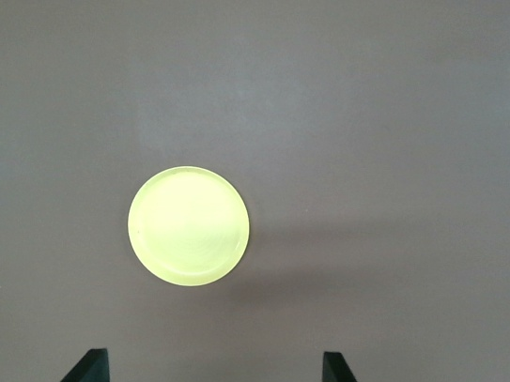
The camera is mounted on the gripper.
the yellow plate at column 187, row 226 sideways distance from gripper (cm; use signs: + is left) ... 7.1
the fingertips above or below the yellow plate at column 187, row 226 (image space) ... below
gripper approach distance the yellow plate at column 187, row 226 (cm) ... 40.7
